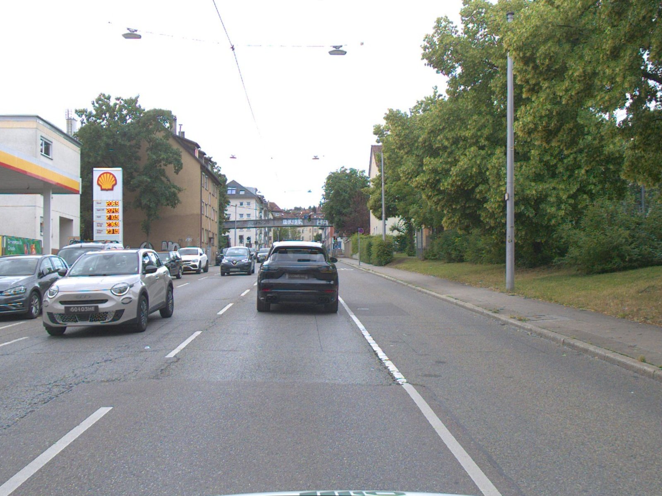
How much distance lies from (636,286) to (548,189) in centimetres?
762

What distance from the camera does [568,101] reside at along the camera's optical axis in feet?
48.0

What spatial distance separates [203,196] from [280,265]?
57615 mm

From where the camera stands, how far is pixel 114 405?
21.4 ft

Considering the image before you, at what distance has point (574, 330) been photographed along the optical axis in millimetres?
11867

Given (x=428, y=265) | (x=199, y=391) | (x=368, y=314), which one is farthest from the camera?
(x=428, y=265)

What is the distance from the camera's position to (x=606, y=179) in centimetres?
2426

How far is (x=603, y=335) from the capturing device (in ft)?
36.2

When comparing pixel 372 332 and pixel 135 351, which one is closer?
pixel 135 351

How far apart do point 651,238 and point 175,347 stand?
16623 mm

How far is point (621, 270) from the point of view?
20940 mm

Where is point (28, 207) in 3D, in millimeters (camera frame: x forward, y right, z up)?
(44949, -20527, 2635)

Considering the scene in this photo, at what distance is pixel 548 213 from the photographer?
2339 centimetres

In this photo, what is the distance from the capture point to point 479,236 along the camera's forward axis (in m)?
31.5

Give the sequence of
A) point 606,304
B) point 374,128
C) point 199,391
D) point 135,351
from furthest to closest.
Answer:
point 374,128
point 606,304
point 135,351
point 199,391

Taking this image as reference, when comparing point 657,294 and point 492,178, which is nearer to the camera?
point 657,294

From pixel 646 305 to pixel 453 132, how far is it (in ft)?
46.7

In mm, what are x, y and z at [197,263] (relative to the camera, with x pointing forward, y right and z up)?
(40934, -8243, -914)

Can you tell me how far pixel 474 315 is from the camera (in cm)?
1564

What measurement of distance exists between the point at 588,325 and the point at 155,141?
56.6 meters

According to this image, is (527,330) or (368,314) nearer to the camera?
(527,330)

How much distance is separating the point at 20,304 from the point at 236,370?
28.7 feet

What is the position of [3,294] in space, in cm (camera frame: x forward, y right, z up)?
(1480, -731, -100)
